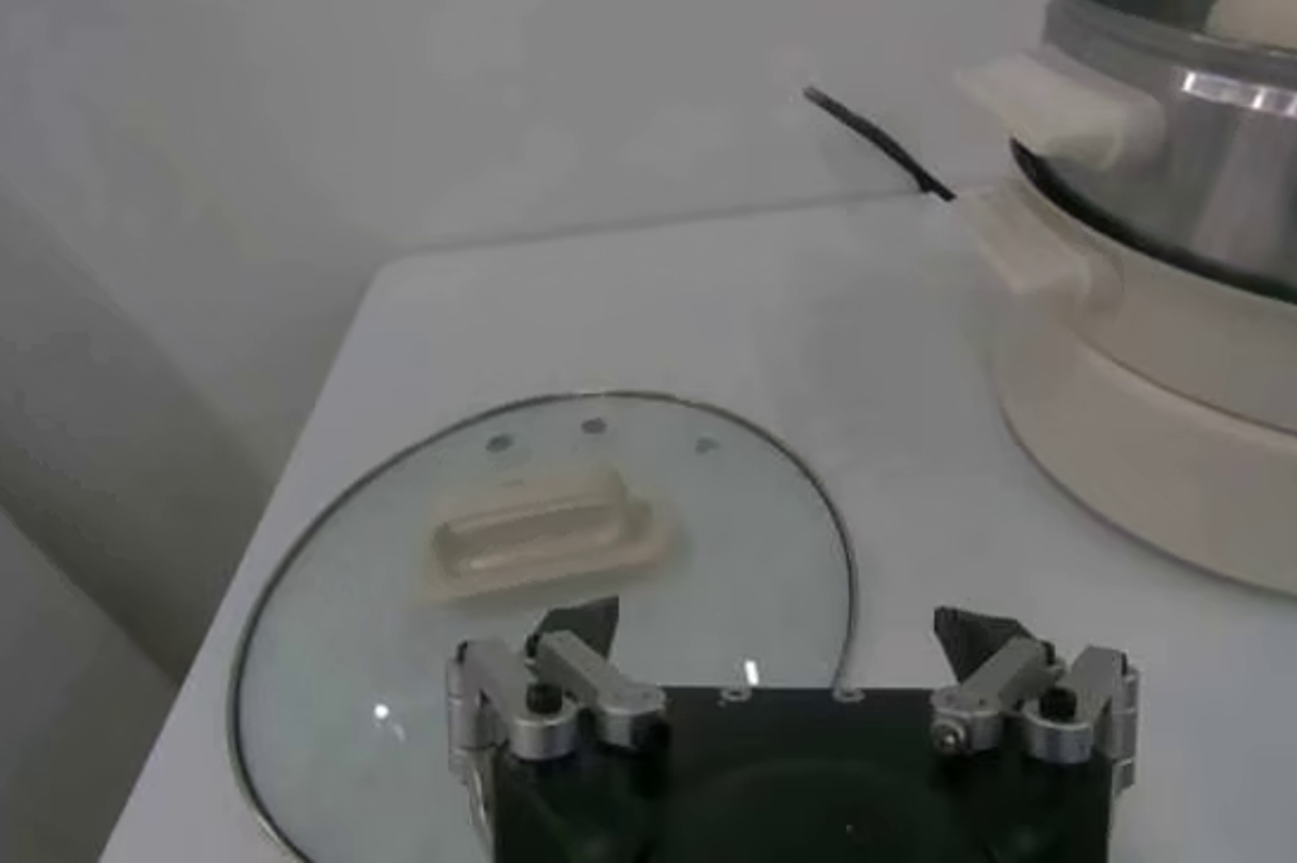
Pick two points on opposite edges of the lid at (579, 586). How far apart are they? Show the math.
Actual size ≈ 27.8 cm
Edges: (235, 763), (807, 469)
Size in pixels = sqrt((807 - 235)^2 + (763 - 469)^2) = 643 px
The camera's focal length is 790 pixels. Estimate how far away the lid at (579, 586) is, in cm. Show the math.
Distance from the camera = focal length * actual size / size in pixels = 790 * 27.8 / 643 = 34.2 cm
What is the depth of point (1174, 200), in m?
0.276
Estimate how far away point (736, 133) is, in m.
0.603
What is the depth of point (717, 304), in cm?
54.7
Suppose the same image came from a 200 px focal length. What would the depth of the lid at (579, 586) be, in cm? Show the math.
Distance from the camera = focal length * actual size / size in pixels = 200 * 27.8 / 643 = 8.6 cm
